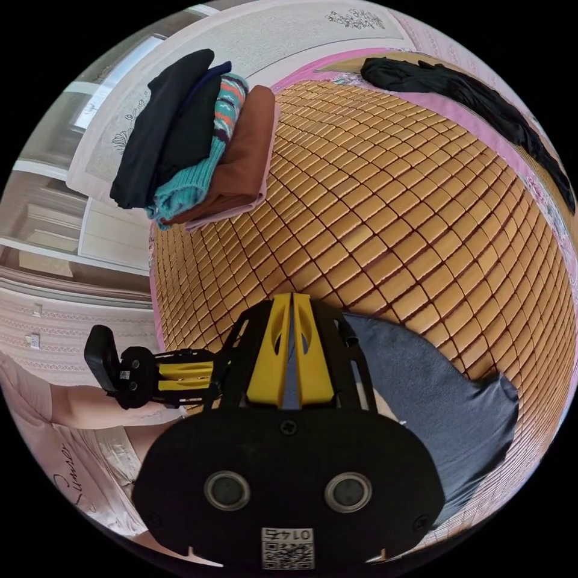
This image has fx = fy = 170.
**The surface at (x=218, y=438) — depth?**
Maybe 1.5 in.

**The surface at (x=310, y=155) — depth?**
Maybe 8.6 in.

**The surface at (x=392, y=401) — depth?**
Maybe 5.4 in.

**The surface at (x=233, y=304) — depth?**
Maybe 10.1 in.

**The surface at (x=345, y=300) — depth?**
Maybe 7.0 in.

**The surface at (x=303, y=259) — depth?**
Maybe 8.2 in.

